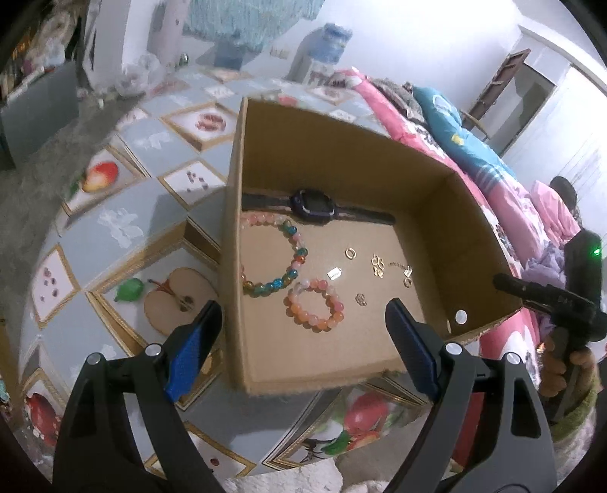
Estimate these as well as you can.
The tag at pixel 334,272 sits 24.4 cm from the camera.
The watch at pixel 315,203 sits 27.0 cm from the camera.
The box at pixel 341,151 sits 24.0 cm from the camera.
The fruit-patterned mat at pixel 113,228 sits 17.5 cm from the camera.
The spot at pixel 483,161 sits 56.6 cm from the camera.
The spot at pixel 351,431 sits 16.0 cm from the camera.
